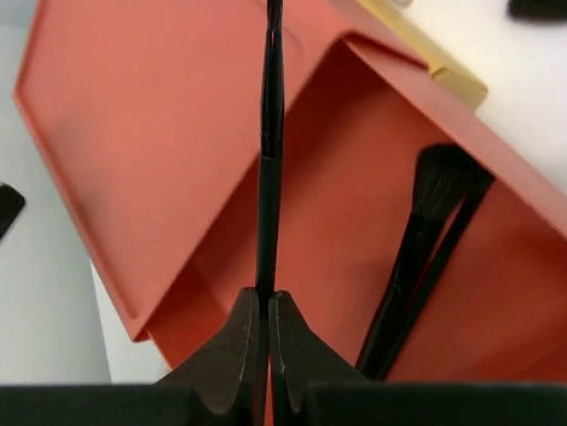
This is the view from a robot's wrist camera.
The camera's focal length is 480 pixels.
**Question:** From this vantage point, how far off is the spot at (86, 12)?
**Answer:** 260 mm

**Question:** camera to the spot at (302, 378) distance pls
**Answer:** 80 mm

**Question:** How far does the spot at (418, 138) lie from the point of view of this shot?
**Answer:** 210 mm

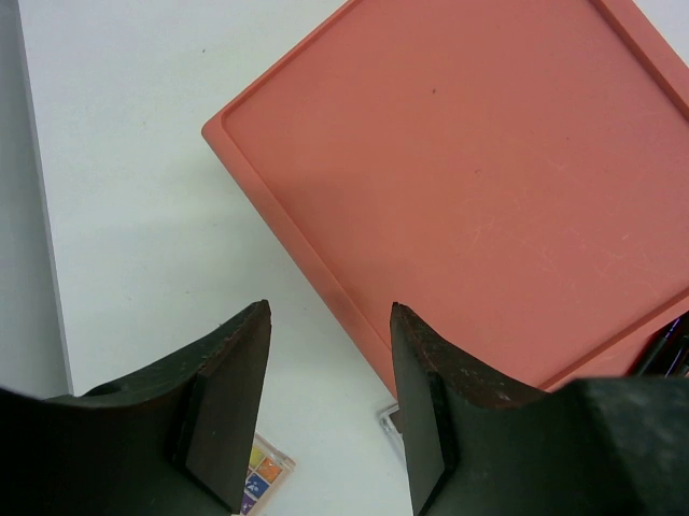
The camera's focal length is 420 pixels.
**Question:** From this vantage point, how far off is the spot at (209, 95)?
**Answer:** 358 mm

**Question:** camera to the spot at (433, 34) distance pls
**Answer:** 188 mm

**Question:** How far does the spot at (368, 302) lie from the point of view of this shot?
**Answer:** 201 mm

